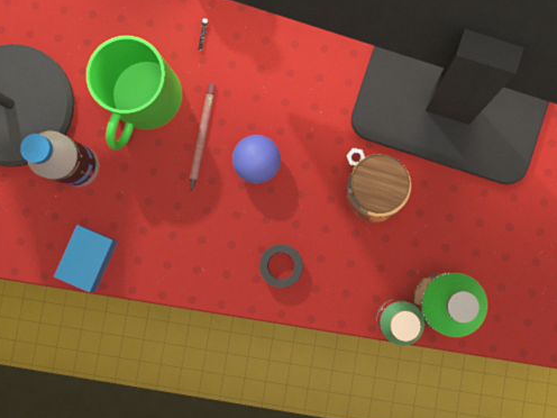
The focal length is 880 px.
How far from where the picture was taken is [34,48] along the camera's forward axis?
106.8 centimetres

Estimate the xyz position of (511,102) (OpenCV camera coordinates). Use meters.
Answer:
(0.278, -0.126, 1.031)

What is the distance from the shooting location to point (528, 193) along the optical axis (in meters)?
1.032

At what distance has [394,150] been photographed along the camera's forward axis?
3.431 feet

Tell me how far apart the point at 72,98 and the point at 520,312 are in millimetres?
592

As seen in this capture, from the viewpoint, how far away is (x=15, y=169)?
1.074 m

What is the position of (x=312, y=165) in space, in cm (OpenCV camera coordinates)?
(4.1, -5.2, 105.1)

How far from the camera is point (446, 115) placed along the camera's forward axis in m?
1.021

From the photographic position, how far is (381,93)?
1.042 metres

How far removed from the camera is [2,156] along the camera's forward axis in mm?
1057

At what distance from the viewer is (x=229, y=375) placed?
1741 mm

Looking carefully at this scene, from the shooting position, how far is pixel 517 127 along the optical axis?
1.028m

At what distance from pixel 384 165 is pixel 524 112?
8.85 inches

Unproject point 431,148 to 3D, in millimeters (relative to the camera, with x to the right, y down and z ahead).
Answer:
(182, -71, 1033)
